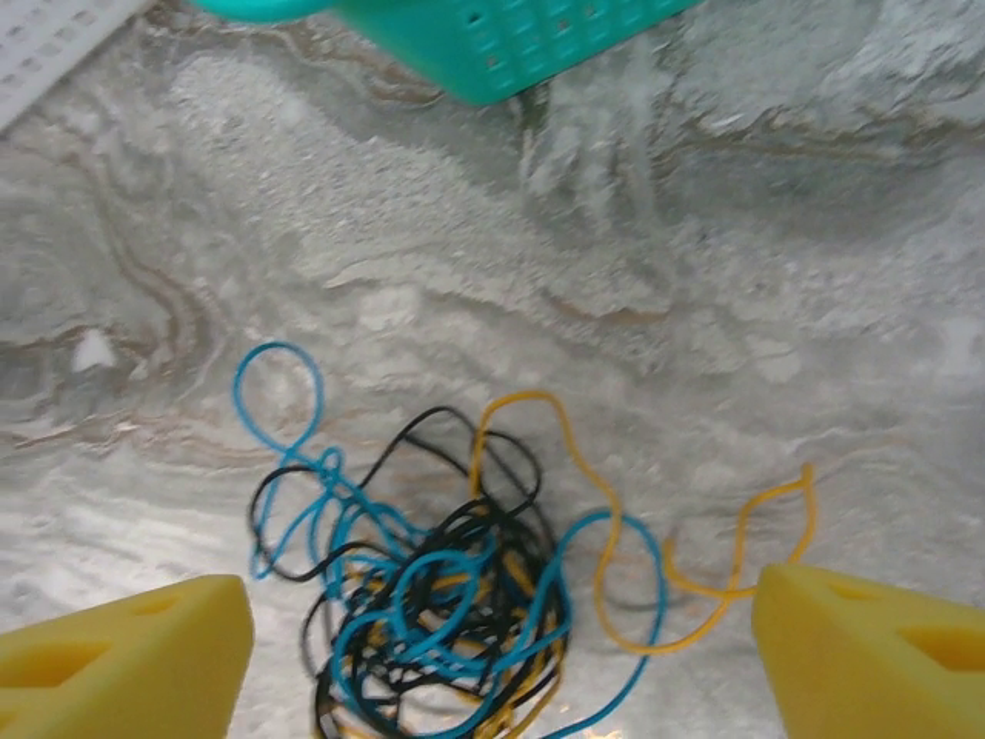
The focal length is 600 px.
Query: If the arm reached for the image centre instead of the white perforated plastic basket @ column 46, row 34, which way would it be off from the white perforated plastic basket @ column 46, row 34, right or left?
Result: Right
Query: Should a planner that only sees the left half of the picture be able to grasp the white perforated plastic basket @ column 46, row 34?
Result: Yes
